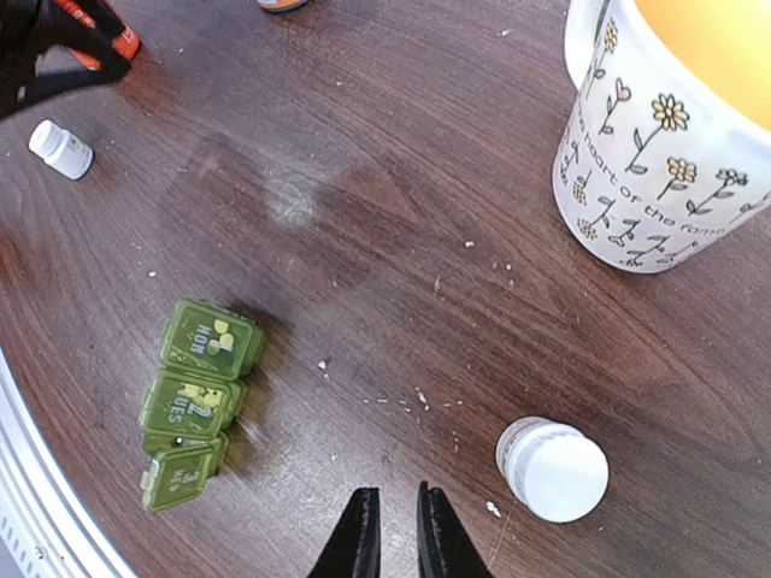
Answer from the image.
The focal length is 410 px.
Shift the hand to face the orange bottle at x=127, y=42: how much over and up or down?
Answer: I'd say 23.6 centimeters to the left and 17.8 centimeters up.
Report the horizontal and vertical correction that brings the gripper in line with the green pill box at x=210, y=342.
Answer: You'd go 7.7 centimeters to the left and 0.2 centimeters up.
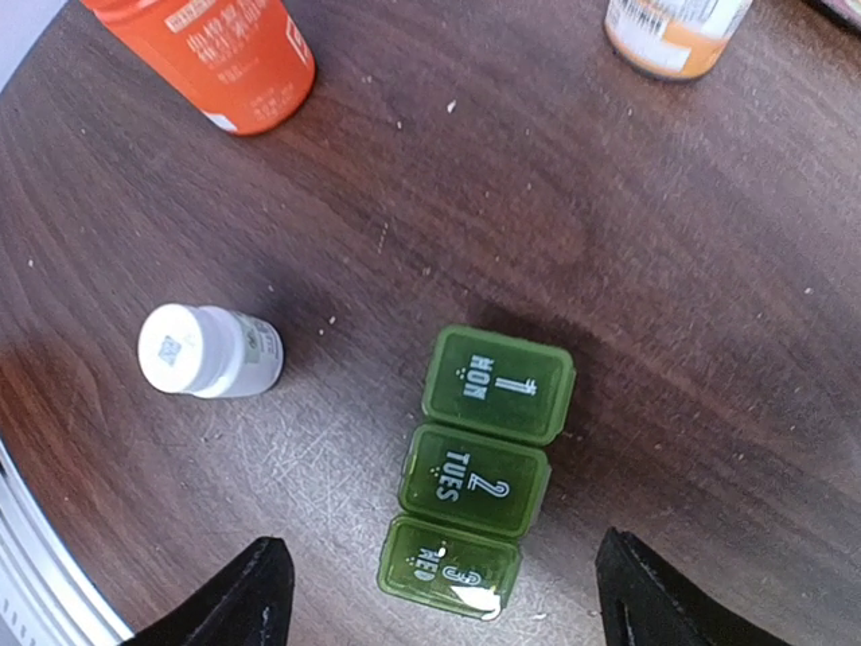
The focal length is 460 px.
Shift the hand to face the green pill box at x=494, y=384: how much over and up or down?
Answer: I'd say 1.4 centimeters to the right and 1.9 centimeters up.
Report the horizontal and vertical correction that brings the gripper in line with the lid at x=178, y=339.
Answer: You'd go 7.4 centimeters to the left and 3.6 centimeters up.
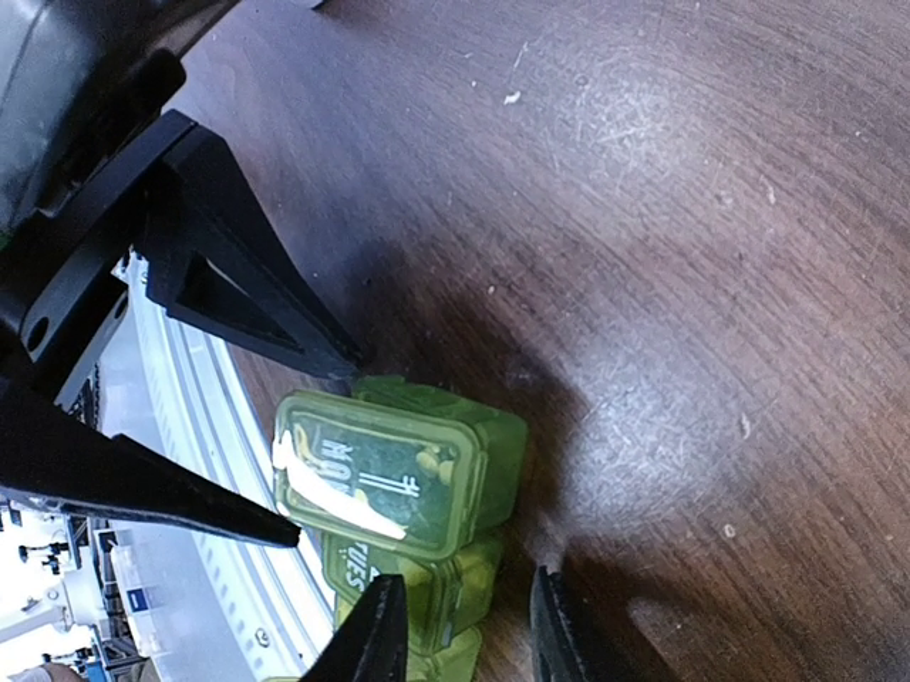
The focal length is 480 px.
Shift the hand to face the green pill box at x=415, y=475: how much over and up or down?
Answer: I'd say 1.0 centimeters to the left and 3.0 centimeters up.
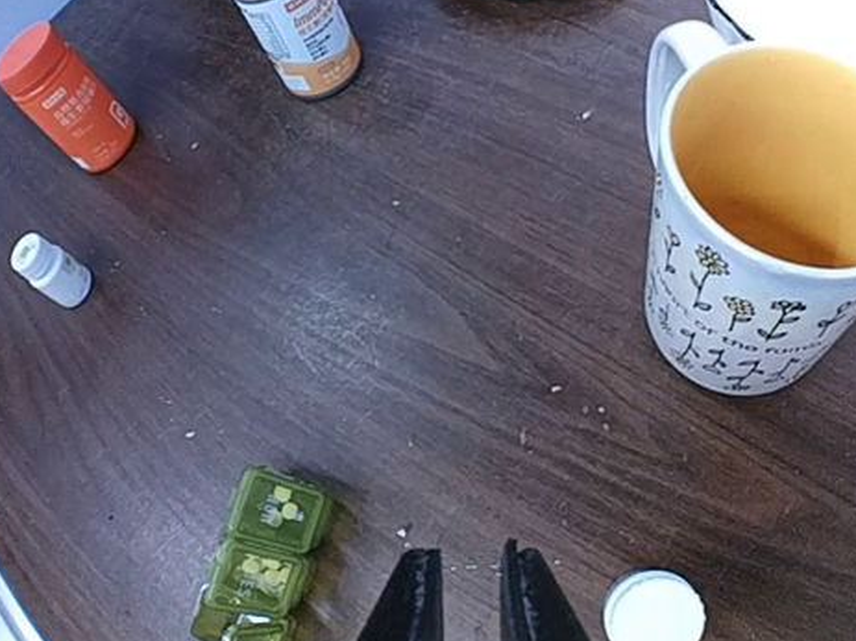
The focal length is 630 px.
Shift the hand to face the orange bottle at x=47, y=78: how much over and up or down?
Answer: I'd say 26.3 centimeters to the left and 4.8 centimeters up.
